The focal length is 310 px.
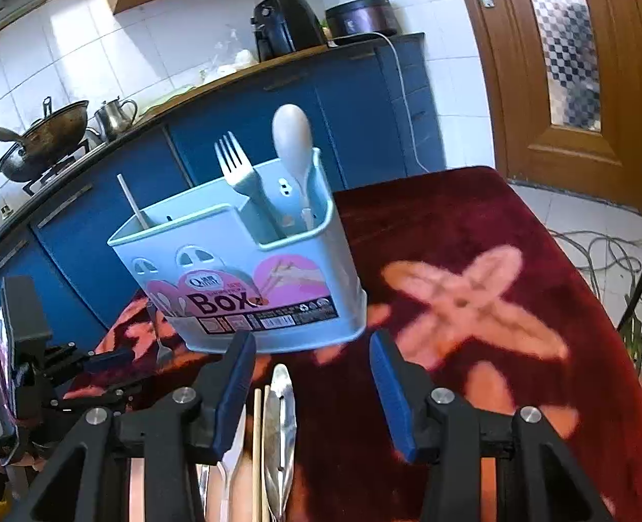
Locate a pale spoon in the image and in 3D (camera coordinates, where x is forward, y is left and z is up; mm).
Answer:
(293, 135), at (203, 19, 87)

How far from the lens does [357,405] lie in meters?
0.190

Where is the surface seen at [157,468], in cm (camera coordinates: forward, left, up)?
(4.7, 3.3, -4.3)

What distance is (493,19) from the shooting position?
0.847m

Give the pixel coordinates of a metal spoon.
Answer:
(280, 418)

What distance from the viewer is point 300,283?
215 mm

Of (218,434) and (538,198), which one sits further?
(538,198)

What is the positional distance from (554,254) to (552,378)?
137 mm

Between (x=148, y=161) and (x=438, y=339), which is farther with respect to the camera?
(x=148, y=161)

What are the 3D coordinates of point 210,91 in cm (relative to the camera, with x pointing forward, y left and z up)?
(62.2, 25.9, 40.0)

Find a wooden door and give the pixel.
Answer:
(563, 34)

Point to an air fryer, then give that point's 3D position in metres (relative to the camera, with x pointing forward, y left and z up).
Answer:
[285, 26], at (0.886, 0.121, 0.849)

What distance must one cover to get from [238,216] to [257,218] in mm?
52

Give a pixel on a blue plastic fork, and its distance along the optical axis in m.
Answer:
(237, 170), 0.230 m

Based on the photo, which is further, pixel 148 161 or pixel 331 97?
pixel 331 97

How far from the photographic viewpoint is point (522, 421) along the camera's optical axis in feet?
0.209

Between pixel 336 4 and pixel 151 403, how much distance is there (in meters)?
1.855

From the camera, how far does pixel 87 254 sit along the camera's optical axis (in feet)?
1.779

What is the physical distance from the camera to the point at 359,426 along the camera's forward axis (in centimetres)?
17.6

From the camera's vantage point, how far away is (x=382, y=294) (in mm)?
272

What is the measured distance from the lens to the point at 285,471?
6.22 inches

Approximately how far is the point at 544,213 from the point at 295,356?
4.345 ft
